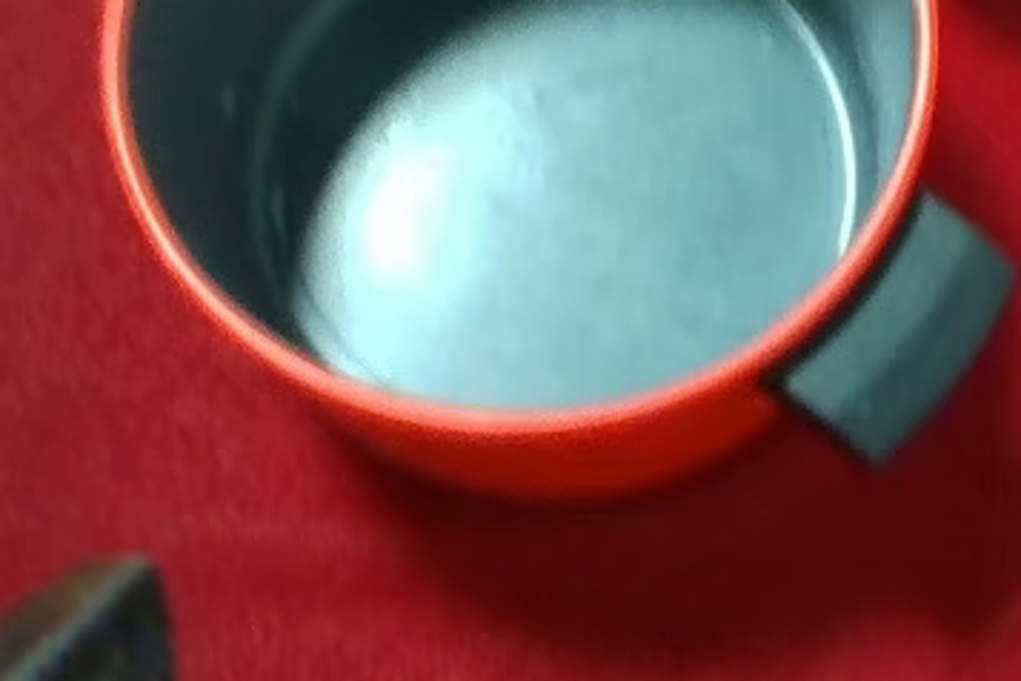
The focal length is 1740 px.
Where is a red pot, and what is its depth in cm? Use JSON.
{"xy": [527, 75], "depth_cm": 37.3}
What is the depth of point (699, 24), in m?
0.378
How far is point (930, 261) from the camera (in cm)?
29.7
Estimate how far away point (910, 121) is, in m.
0.298
